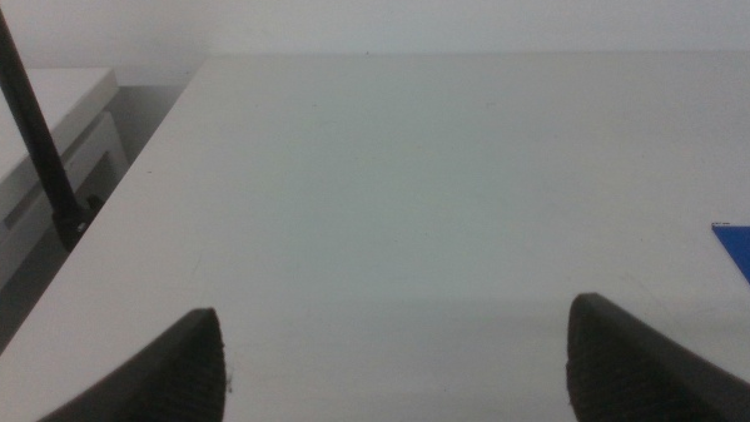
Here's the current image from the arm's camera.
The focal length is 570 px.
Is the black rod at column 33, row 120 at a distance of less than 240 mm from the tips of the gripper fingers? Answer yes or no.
No

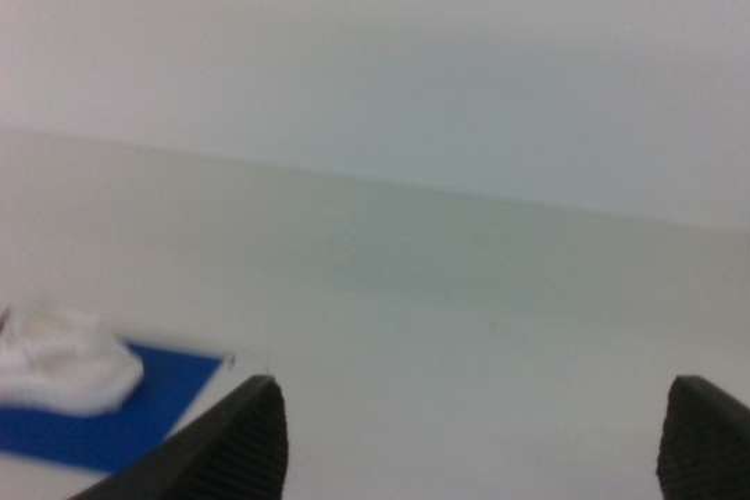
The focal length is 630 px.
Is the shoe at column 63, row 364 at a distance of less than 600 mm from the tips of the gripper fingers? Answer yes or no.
Yes

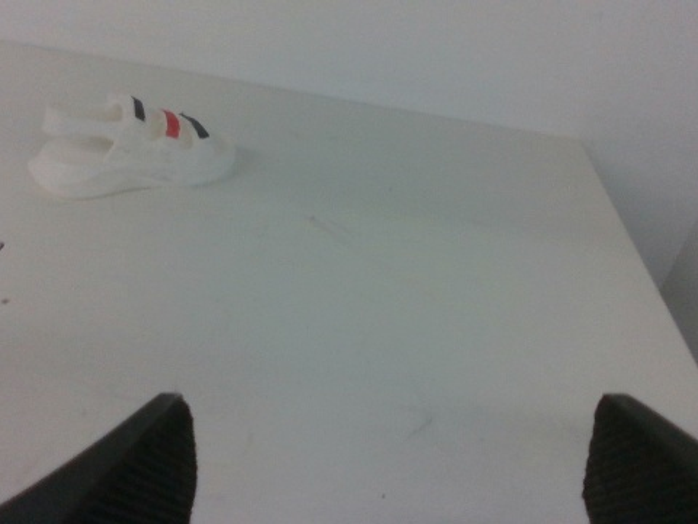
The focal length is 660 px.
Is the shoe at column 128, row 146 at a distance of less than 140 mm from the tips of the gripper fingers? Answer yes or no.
No

